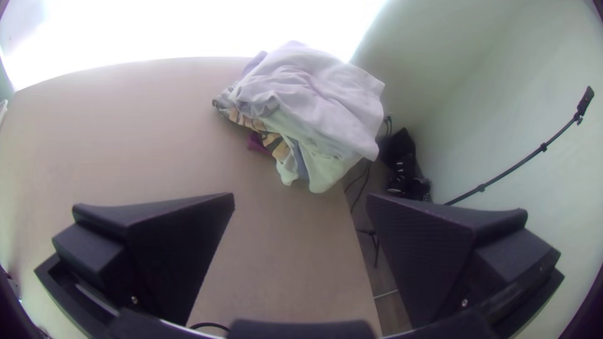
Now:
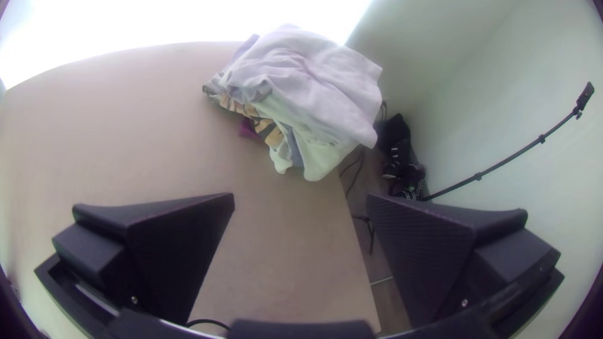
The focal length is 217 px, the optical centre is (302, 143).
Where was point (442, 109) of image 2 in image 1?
[446, 123]
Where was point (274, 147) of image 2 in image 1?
[281, 160]
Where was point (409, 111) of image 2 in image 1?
[414, 126]
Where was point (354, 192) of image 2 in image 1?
[359, 206]
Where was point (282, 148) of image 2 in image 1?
[289, 161]
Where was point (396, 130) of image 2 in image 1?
[400, 144]
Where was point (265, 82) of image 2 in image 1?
[273, 98]
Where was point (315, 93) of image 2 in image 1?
[320, 109]
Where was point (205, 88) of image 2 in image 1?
[214, 102]
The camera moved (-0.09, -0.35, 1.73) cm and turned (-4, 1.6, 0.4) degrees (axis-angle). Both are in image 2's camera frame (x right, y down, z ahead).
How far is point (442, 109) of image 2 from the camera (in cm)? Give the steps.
In image 1: (446, 123)
Lens distortion: too large to triangulate
Depth ~ 132.1 cm
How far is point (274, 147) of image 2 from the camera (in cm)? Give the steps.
In image 1: (281, 160)
Lens distortion: small
Without the rotation = (281, 160) rotated by (4, -1.6, -0.4) degrees = (275, 145)
Parallax in y = 145 - 147 = -2 px, too small to triangulate
Depth ~ 37.2 cm
